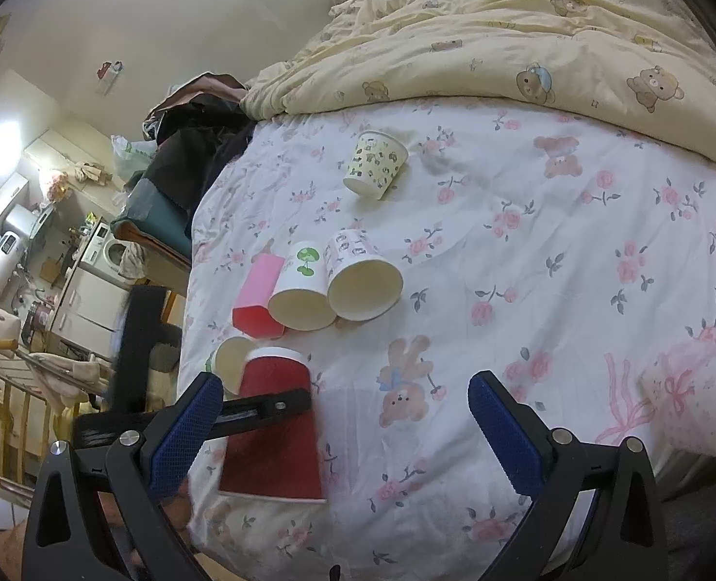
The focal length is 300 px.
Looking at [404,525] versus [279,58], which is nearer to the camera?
[404,525]

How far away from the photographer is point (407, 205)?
0.34 metres

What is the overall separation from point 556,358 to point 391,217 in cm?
24.3

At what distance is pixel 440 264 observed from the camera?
0.28 metres

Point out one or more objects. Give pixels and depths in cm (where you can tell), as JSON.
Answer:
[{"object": "small patterned cup", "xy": [375, 164], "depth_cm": 34.0}, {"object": "yellow duvet", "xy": [527, 40]}, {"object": "red cup", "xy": [275, 432], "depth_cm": 19.3}]

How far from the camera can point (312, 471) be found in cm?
19.0

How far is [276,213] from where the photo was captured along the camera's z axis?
498mm

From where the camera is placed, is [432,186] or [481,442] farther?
[432,186]

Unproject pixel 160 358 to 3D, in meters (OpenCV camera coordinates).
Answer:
(-1.120, 0.389, 1.405)

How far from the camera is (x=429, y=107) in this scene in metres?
0.38

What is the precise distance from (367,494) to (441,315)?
0.541ft

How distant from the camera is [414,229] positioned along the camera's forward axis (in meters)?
0.32

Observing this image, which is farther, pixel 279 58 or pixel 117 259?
pixel 117 259

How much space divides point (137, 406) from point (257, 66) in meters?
1.68

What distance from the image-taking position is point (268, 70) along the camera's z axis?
0.91 meters

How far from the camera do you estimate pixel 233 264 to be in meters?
0.49

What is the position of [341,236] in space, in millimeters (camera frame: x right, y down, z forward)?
(-16, -54, 297)

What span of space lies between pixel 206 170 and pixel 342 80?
2.104ft
